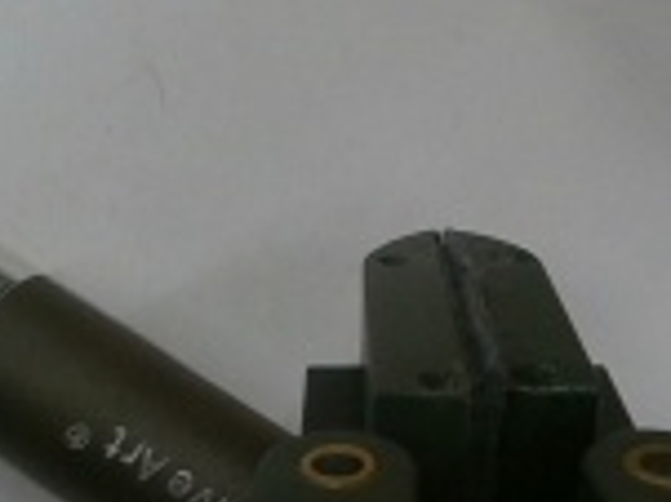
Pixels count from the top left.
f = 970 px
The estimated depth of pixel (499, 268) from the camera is 9.5 cm.
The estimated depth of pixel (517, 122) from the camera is 12.8 cm.
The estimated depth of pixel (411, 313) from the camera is 8.9 cm.
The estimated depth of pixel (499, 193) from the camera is 12.5 cm.
